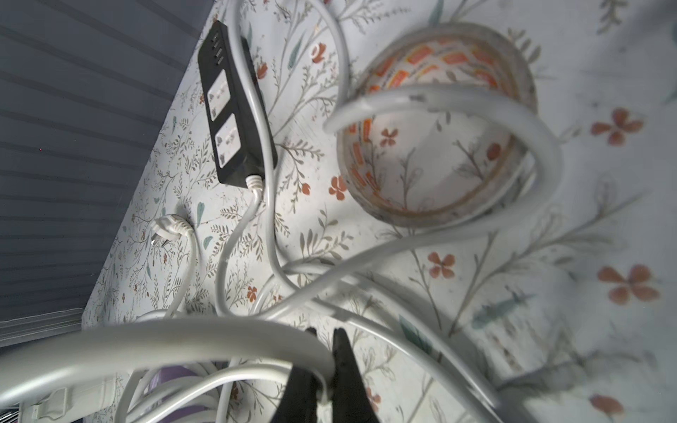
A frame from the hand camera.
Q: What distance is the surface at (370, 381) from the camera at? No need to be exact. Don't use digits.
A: fourteen centimetres
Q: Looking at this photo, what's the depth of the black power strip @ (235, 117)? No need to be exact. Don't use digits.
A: twenty centimetres
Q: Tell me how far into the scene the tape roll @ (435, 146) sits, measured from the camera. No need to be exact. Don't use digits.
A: thirteen centimetres
